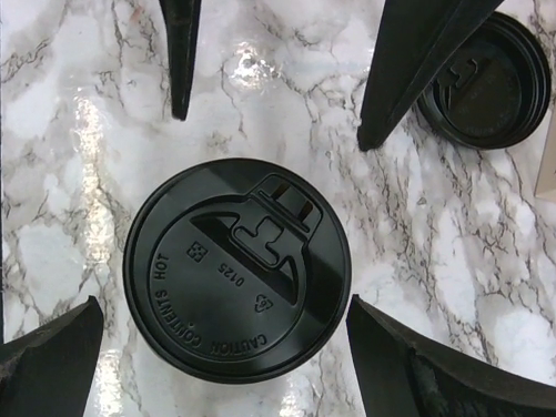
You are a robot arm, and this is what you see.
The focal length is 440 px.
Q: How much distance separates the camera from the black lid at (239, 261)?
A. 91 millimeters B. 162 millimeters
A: B. 162 millimeters
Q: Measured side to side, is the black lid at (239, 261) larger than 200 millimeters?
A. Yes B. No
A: B. No
